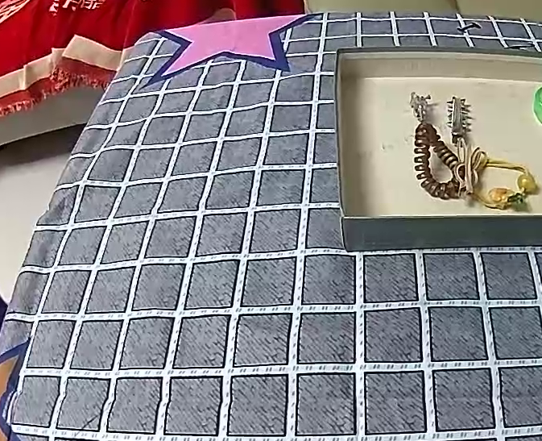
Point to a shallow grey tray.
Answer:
(523,234)

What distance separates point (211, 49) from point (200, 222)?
10.41 inches

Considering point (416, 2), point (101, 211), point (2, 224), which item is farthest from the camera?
point (2, 224)

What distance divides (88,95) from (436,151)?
37.39 inches

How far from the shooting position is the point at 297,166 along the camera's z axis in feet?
1.28

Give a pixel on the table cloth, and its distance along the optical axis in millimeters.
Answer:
[354, 359], 275 millimeters

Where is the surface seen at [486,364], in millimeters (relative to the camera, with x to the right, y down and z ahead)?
(124, 81, 257)

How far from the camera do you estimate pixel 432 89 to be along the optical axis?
428 millimetres

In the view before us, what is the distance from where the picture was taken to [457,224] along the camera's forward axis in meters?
0.30

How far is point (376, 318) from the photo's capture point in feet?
0.95

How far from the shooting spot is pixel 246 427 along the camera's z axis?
26.1 cm

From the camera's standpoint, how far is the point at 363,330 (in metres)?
0.29

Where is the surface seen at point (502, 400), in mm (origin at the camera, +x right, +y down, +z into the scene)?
(129, 98, 243)

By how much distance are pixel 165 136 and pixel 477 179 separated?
10.63 inches

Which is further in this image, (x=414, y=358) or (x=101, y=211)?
(x=101, y=211)

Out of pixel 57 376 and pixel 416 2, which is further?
pixel 416 2

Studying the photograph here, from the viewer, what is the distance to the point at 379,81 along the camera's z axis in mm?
445

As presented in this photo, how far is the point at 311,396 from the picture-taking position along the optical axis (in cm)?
26.6

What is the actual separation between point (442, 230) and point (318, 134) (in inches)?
5.96

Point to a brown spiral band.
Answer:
(431, 165)
